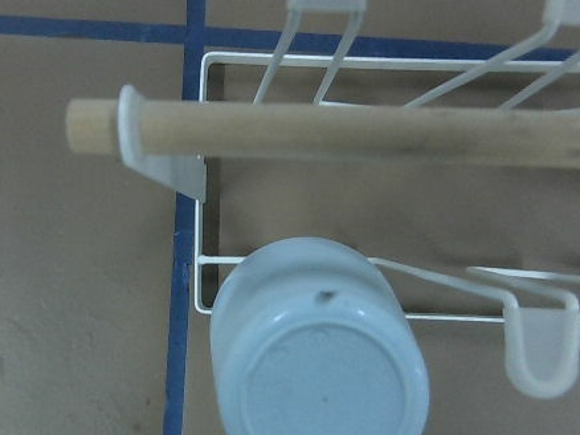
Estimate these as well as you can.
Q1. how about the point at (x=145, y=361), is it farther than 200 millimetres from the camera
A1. yes

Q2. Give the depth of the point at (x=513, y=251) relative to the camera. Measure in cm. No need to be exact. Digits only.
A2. 32

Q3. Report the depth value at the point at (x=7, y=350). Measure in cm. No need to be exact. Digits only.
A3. 32

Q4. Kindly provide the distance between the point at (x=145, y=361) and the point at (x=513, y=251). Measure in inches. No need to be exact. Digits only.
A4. 8

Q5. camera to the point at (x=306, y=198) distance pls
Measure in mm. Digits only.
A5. 320

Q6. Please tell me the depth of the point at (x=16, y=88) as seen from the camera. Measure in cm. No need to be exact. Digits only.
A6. 32

